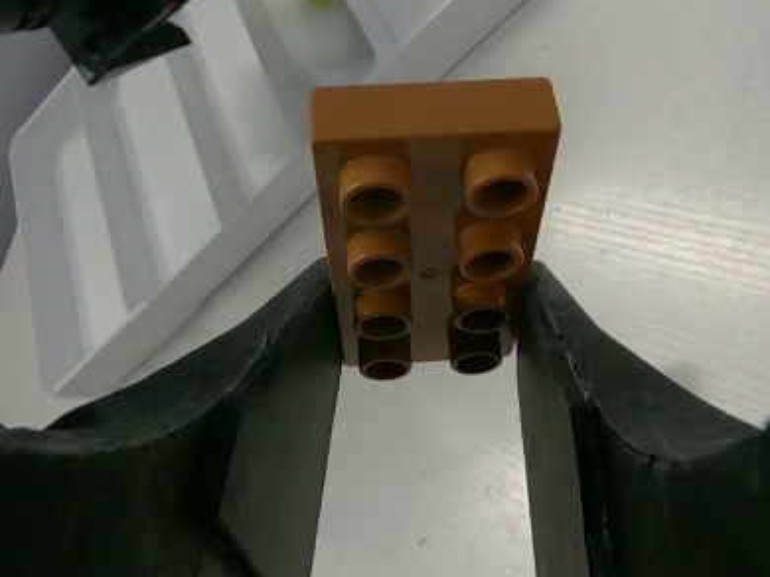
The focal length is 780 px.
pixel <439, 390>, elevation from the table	0 millimeters
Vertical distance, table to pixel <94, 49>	144 millimeters
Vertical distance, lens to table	354 millimeters
